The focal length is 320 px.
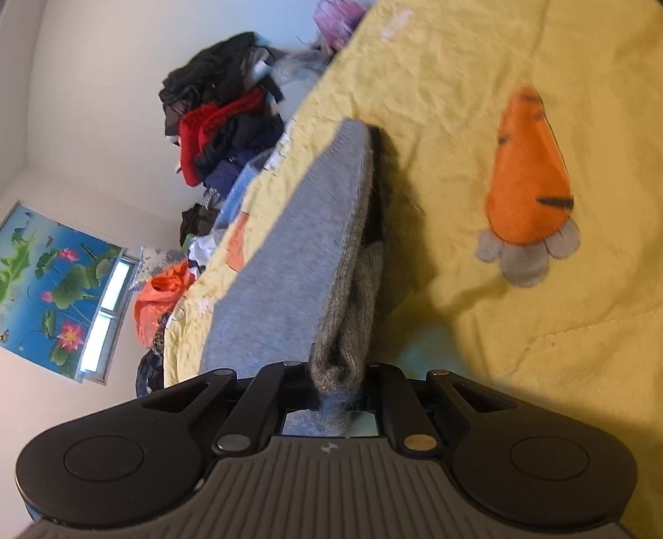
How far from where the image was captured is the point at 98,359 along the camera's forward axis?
70.07 inches

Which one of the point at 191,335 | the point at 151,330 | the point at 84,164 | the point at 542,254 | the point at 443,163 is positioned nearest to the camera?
the point at 542,254

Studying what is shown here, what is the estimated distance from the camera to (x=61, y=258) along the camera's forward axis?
189.5 cm

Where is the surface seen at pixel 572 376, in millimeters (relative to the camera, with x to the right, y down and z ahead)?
(78, 34, 76)

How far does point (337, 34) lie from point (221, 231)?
133.6 centimetres

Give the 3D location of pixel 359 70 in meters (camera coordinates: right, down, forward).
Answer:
(0.035, -0.243, 0.332)

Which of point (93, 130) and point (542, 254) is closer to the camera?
point (542, 254)

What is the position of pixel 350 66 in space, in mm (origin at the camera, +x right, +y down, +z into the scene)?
(27, -273, 364)

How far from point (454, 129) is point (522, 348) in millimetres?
131

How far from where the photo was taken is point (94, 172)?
7.192 feet

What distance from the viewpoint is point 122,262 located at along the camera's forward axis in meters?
2.272

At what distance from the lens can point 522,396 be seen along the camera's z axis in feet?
0.294

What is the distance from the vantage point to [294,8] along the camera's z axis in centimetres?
146.7

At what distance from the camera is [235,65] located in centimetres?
147.9

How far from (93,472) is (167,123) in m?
2.032

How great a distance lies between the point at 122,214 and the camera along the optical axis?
2.453 metres

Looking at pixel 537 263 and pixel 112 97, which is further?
pixel 112 97

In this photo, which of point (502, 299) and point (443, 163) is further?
point (443, 163)

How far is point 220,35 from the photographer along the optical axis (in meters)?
1.555

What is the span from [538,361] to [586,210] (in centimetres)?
5.7

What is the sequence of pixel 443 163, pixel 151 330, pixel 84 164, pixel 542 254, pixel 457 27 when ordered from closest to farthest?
pixel 542 254 < pixel 443 163 < pixel 457 27 < pixel 151 330 < pixel 84 164

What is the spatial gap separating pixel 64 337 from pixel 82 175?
1520 millimetres
